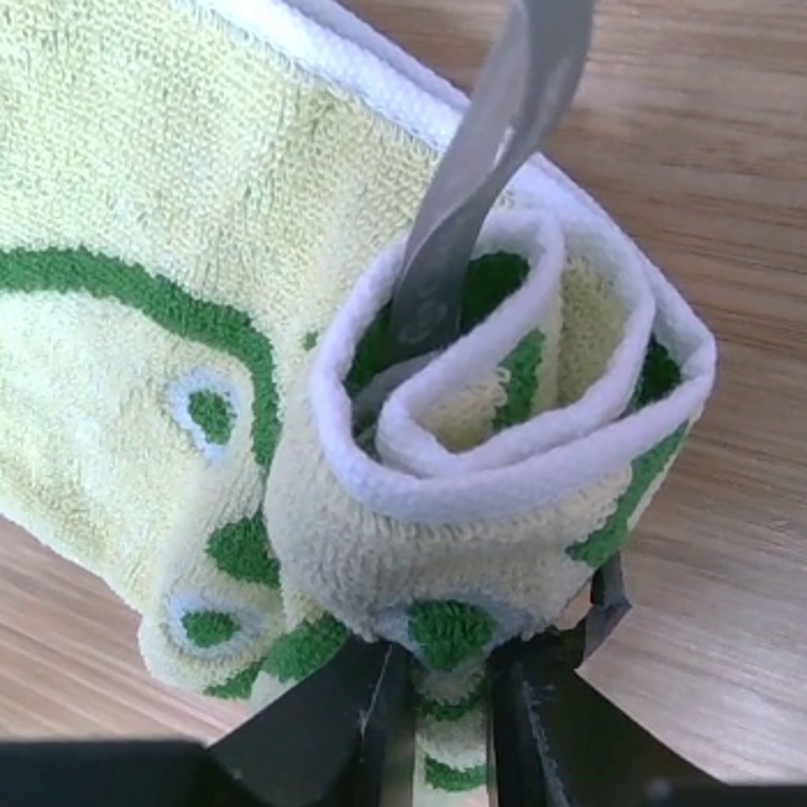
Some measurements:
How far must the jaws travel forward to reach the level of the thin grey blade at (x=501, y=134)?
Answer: 2.4 cm.
